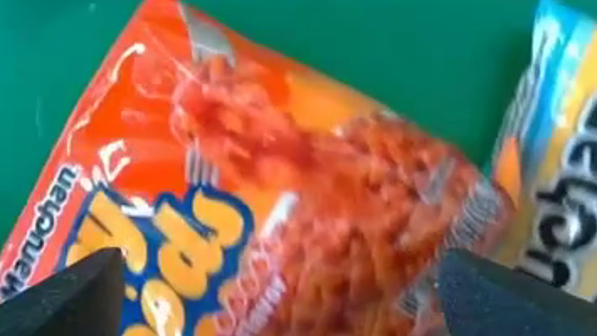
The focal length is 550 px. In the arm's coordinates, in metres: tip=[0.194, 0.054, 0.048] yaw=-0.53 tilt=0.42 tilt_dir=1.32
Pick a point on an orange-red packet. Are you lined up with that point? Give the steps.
Orange-red packet: pixel (283, 204)
Spot straight below the gripper: (286, 264)
Error right in the picture: about 0.000 m
Error up in the picture: about 0.014 m
Picture right, in the arm's axes = (cos(yaw), sin(yaw)) = (cos(-0.53), sin(-0.53)) = (0.863, -0.506)
Picture up, in the arm's axes = (-sin(yaw), cos(yaw)) = (0.506, 0.863)
Move = error right * picture right + error up * picture up = 0.000 * (0.863, -0.506) + 0.014 * (0.506, 0.863) = (0.007, 0.012) m
Target = tip + move = (0.194, 0.054) + (0.007, 0.012) = (0.201, 0.066) m
Length of the move = sqrt(0.007^2 + 0.012^2) = 0.014 m
Lined up (within 0.02 m)? 0.014 < 0.02, so yes
